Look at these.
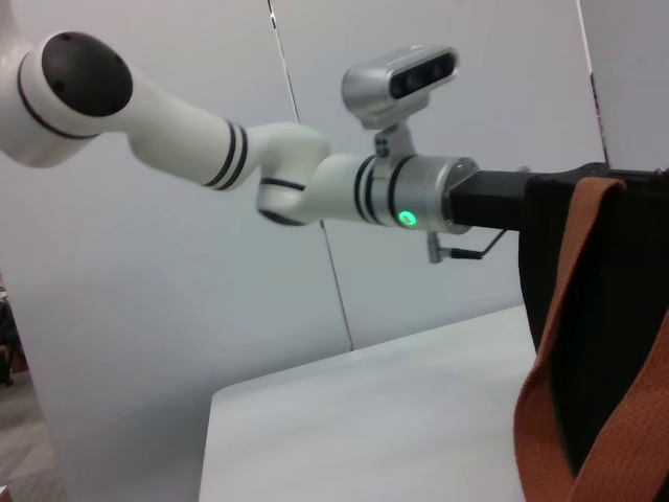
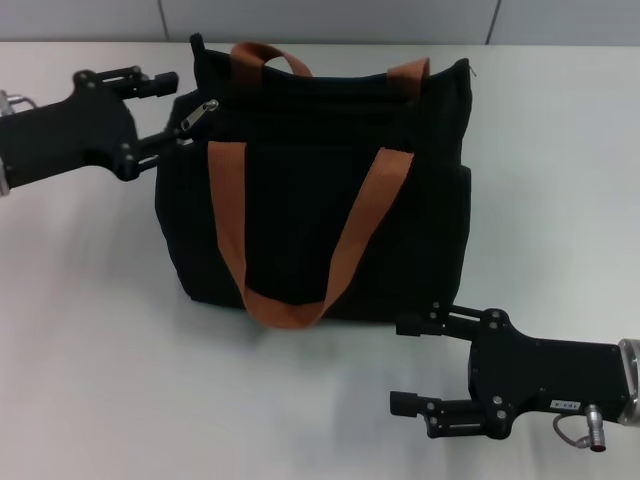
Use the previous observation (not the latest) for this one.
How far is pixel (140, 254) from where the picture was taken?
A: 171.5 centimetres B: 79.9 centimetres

B: 79.9 centimetres

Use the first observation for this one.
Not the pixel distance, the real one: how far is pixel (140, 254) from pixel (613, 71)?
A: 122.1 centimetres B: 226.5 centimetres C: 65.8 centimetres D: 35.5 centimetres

C: 65.8 centimetres

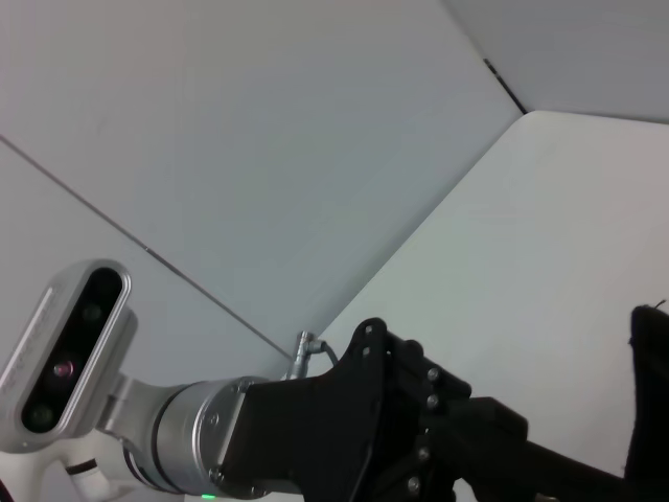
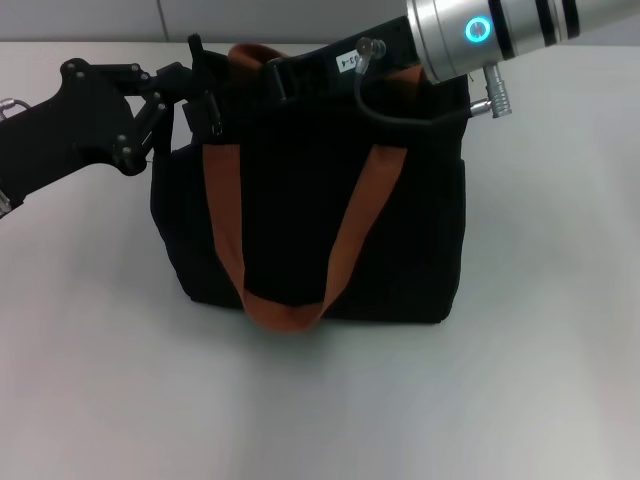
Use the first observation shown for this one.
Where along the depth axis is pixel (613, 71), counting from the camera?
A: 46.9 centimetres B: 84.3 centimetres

B: 84.3 centimetres

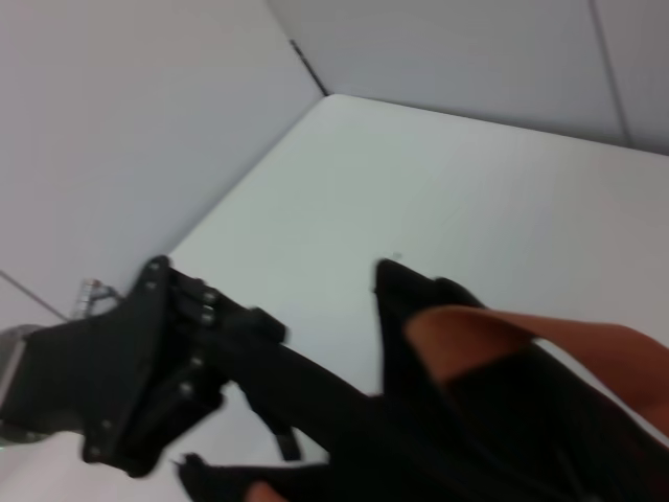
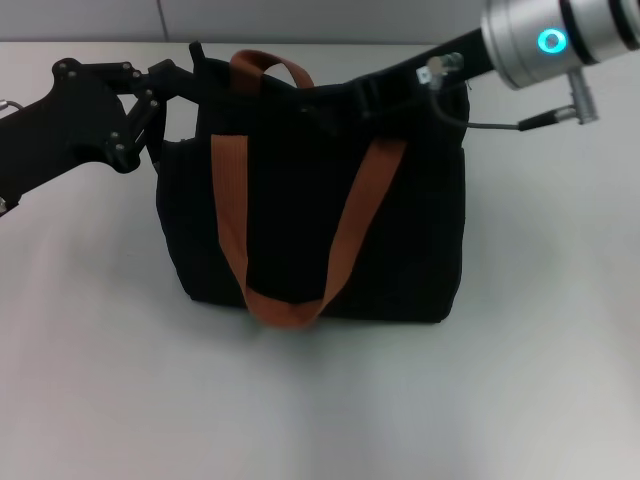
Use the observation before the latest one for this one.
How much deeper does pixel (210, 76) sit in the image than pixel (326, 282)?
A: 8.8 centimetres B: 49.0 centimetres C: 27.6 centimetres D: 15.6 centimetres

D: 15.6 centimetres

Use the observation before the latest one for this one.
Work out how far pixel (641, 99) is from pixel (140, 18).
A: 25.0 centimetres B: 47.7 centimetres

B: 47.7 centimetres

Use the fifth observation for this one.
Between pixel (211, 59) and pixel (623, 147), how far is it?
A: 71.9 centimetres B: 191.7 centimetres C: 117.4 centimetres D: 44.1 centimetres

D: 44.1 centimetres

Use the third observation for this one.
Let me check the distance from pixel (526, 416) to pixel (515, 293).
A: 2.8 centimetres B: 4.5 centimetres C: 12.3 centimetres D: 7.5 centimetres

C: 12.3 centimetres

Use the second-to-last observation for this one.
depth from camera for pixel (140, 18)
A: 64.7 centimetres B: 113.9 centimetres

A: 64.7 centimetres

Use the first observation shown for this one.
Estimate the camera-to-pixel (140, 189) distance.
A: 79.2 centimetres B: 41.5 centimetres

A: 79.2 centimetres

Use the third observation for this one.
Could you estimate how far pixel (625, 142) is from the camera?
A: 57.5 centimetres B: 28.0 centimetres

A: 57.5 centimetres

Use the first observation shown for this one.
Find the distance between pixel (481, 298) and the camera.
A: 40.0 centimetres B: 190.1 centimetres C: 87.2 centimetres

C: 87.2 centimetres

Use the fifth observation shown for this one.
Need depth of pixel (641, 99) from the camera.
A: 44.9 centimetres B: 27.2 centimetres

A: 44.9 centimetres

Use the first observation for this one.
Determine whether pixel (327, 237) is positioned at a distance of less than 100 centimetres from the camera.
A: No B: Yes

B: Yes

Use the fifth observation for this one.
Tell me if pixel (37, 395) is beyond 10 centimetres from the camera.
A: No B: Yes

B: Yes

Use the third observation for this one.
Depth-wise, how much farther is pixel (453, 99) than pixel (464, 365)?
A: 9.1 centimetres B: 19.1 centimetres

B: 19.1 centimetres

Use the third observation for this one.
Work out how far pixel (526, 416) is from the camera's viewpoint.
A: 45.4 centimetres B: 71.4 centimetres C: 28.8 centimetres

A: 45.4 centimetres

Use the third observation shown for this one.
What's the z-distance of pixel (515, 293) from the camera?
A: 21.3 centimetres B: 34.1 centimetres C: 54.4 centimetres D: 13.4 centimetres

C: 54.4 centimetres

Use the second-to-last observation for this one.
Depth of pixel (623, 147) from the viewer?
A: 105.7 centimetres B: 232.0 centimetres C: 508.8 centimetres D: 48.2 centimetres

D: 48.2 centimetres

